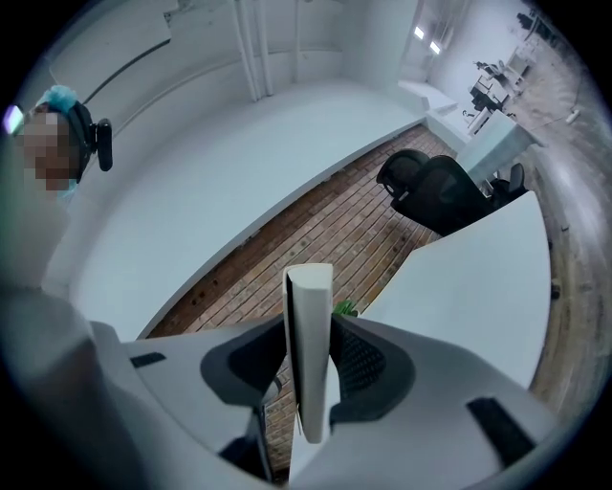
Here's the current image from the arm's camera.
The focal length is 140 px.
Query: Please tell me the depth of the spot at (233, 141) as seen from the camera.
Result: 92.7 centimetres
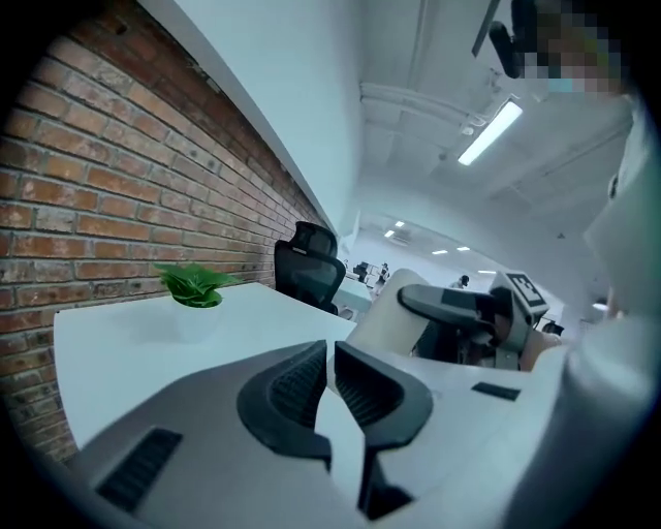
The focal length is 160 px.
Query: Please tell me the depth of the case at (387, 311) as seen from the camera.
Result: 15.5 centimetres
